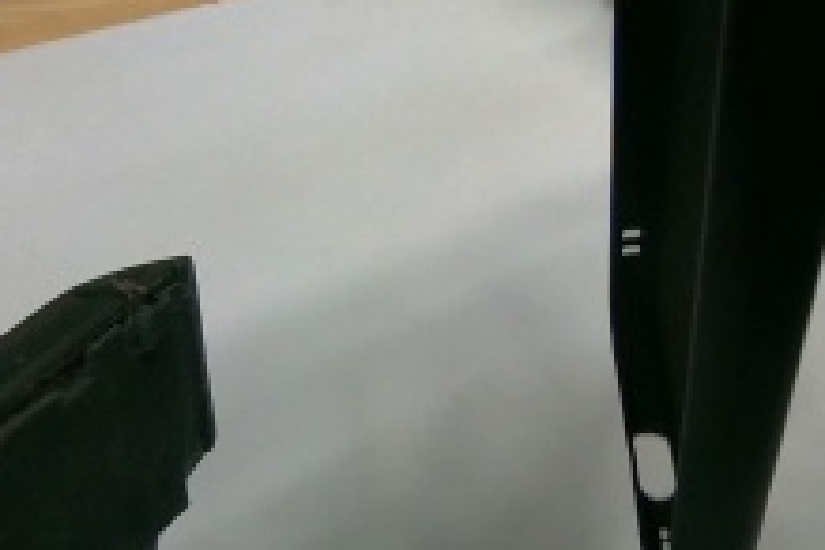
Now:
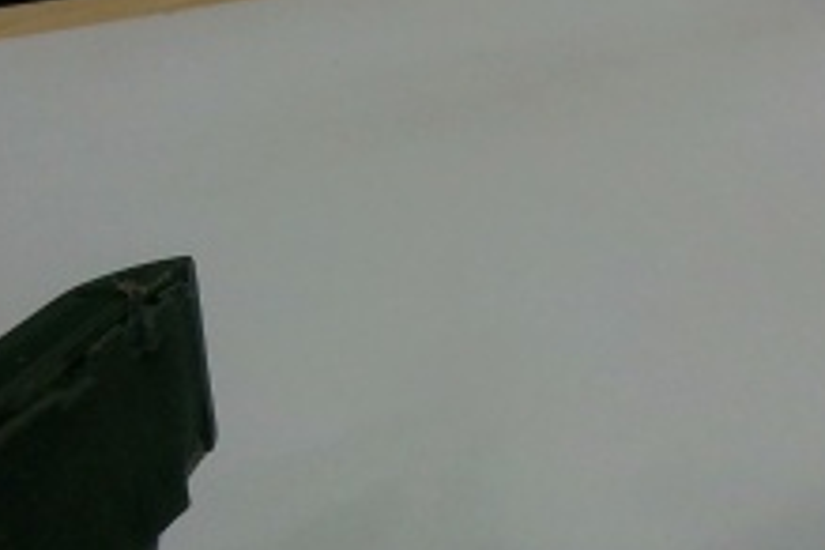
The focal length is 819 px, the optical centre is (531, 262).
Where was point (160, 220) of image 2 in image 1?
out of view
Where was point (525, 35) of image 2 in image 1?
[183, 144]
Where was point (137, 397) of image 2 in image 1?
on the gripper
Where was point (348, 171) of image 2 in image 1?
out of view
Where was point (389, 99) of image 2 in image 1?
out of view
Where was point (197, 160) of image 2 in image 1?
out of view
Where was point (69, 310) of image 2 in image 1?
on the gripper
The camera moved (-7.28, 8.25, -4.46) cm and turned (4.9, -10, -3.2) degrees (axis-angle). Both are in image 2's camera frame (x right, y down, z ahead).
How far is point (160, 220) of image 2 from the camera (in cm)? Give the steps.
In image 1: out of view, so can't triangulate
Depth ≈ 26.1 cm
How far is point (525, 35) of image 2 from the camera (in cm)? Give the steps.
In image 1: (183, 144)
Lens distortion: small
Without the rotation = (183, 144) rotated by (-4.9, 10, 3.2) degrees = (349, 205)
Shift in x = 349 − 525 = -176 px
Pixels from centre = 349 − 531 = -182 px
Depth = (focal length × move right − pixels from centre × move ahead) / shift = (819 × (-7.28) − (-182) × (-4.46)) / (-176) = (-5962.32 − 811.72) / (-176) = -6774.04 / (-176) = 38.5 cm
